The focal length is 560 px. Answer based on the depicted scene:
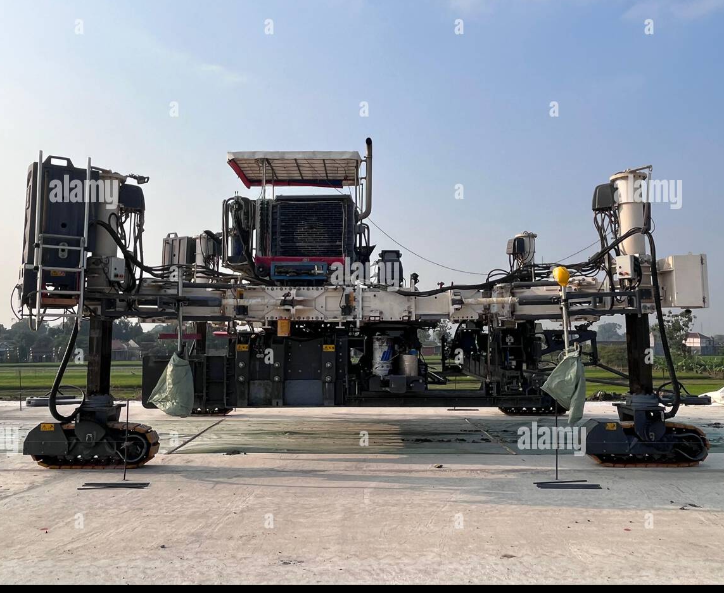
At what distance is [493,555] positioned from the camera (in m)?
4.19

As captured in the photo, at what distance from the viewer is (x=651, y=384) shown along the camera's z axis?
763cm

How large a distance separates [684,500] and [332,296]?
201 inches

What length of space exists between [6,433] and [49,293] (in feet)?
17.3

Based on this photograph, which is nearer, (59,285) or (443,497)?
(443,497)

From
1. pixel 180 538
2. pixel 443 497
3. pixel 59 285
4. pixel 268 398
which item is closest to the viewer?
pixel 180 538

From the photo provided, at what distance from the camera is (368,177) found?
31.6ft

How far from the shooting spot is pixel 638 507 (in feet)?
18.0

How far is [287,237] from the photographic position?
31.2 feet

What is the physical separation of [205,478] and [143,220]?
12.7ft

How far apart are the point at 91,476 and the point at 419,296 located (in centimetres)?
501

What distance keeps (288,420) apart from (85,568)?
857 cm

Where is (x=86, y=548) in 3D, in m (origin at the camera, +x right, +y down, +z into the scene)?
(-2.16, 1.97, 4.36)

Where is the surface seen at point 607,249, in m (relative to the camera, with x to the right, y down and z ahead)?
(3.37, -0.65, 7.66)

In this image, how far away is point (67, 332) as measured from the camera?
239 feet

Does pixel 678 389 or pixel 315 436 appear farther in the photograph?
pixel 315 436

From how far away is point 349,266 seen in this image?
363 inches

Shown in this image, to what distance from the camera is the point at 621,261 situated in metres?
7.74

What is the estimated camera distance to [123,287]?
7648 mm

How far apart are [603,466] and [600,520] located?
2.55 meters

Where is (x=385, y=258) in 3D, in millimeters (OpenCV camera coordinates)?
(393, -630, 9375)
